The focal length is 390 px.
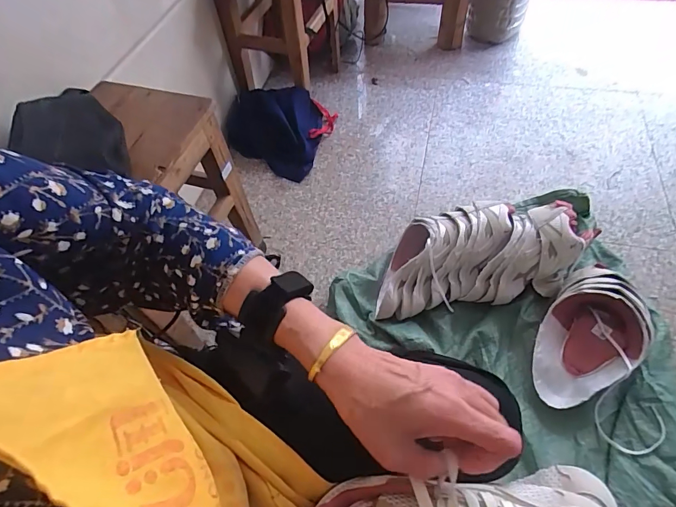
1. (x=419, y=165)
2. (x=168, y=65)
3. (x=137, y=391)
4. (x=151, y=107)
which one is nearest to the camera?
(x=137, y=391)

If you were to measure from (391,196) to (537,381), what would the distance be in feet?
1.969

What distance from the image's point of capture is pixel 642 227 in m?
1.002

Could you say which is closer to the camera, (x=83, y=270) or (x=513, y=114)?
(x=83, y=270)

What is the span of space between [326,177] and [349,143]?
7.38 inches

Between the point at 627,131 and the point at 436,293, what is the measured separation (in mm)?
938

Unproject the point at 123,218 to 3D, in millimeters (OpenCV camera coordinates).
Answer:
(-167, -27, 306)

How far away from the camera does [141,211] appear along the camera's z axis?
0.318m

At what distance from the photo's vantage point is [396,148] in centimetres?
129.0

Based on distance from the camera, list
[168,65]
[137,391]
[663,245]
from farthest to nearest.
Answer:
[168,65], [663,245], [137,391]

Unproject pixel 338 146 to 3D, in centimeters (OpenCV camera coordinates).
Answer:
(0.2, -35.4, 129.6)

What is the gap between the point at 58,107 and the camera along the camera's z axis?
565 millimetres

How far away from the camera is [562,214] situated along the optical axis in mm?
805

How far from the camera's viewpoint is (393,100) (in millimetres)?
1504

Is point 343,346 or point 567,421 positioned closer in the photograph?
point 343,346

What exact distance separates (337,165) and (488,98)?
2.231 ft

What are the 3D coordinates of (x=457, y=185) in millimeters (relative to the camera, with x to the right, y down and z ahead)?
(347, -198, 1140)

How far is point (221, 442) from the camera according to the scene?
310mm

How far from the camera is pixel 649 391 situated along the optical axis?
0.716 m

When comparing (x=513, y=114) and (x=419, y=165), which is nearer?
(x=419, y=165)

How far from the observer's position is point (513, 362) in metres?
0.793

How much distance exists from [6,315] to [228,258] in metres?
0.139

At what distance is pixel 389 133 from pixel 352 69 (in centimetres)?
56.8
